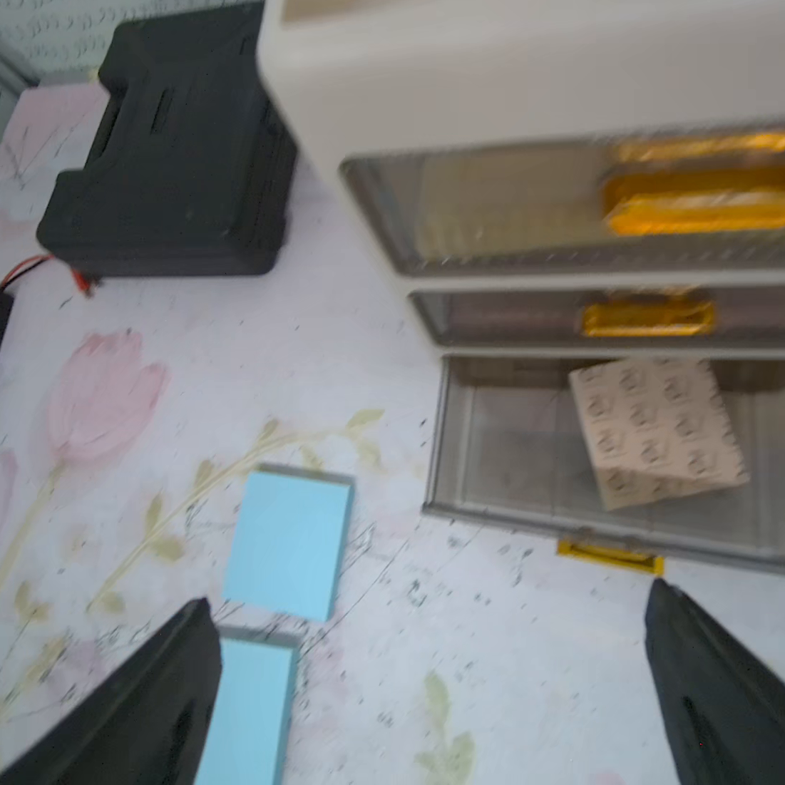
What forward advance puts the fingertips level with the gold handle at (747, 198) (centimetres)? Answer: Roughly 5.9 centimetres ahead of the tips.
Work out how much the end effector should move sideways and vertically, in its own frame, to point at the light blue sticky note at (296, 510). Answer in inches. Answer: Move the gripper 3.6 inches to the left and 5.8 inches down.
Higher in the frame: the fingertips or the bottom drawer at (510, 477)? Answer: The bottom drawer at (510, 477) is higher in the frame.
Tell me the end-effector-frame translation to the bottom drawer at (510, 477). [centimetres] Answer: In the gripper's own frame, the offset from the fingertips to the bottom drawer at (510, 477) is 5.1 centimetres to the right, 12.1 centimetres down and 18.1 centimetres forward.
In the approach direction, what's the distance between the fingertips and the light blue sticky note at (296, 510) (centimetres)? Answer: The light blue sticky note at (296, 510): 18.0 centimetres.
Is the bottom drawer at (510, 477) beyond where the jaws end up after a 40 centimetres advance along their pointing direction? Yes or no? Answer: no
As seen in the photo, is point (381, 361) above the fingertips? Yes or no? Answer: Yes.
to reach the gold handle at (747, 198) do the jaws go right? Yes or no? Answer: yes
